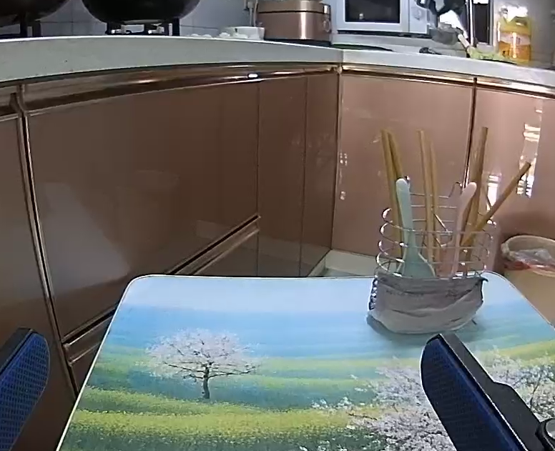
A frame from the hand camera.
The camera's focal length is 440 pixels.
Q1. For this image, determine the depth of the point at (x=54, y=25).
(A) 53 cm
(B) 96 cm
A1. B

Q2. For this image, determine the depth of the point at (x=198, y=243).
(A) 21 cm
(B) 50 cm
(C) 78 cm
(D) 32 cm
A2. C

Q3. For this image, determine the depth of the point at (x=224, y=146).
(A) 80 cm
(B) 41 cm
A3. A

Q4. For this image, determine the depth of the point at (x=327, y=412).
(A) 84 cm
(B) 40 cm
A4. B

